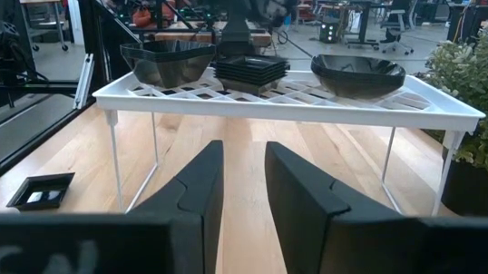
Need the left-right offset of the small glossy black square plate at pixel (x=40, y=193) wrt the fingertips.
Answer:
Left by 9.3 inches.
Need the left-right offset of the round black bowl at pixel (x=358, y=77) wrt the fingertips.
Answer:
Right by 4.9 inches.
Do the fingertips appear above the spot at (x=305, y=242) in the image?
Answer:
Yes.
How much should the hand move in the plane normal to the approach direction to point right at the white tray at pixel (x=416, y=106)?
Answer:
Right by 7.1 inches, then down by 1.5 inches.
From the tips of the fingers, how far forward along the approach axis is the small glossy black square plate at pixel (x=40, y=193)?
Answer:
8.4 inches.
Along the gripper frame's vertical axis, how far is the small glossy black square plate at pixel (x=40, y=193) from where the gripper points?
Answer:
Down by 6.7 inches.
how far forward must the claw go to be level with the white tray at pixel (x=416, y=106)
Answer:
6.7 inches.
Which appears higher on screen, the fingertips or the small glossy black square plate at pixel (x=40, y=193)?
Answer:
The fingertips.
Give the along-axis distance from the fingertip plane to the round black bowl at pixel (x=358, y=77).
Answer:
7.2 inches.
